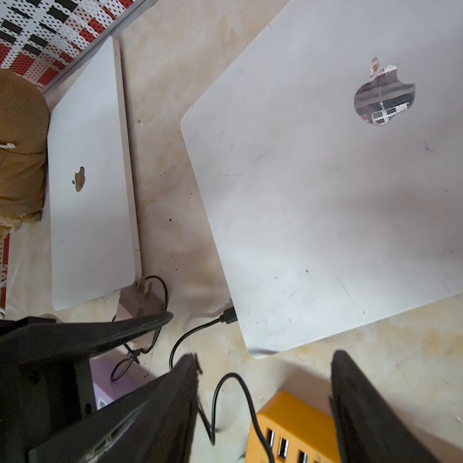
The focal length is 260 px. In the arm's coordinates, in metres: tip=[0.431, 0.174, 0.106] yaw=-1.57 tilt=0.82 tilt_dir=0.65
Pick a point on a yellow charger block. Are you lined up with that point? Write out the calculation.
Yellow charger block: at (298, 430)
Where the gripper would land if it went straight down: (331, 334)
Offset right in the image ≈ -0.019 m
Offset up in the image ≈ -0.052 m
Image right, in the arm's axes = (cos(yaw), sin(yaw)) = (cos(-1.57), sin(-1.57)) = (0.001, -1.000)
Image up, in the arm's axes = (-sin(yaw), cos(yaw)) = (1.000, 0.001)
Move = offset right · image right + offset up · image up = -0.019 · (0.001, -1.000) + (-0.052) · (1.000, 0.001) = (-0.052, 0.019) m
Goal = tip + move = (0.431, 0.174) + (-0.052, 0.019) = (0.379, 0.193) m
Distance to move = √((-0.052)² + 0.019²) = 0.055 m
Lined up (within 0.02 m)? 0.055 ≥ 0.02, so no
